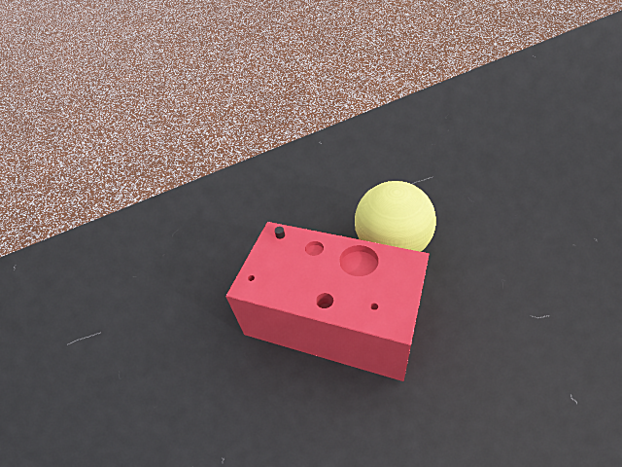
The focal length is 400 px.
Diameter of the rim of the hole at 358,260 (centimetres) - 2.8 cm
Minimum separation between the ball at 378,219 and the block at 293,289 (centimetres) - 1.3 cm
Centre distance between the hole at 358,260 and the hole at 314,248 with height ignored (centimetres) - 3.4 cm
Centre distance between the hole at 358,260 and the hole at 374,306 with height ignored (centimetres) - 3.9 cm
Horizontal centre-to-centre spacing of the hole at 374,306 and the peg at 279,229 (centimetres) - 9.3 cm
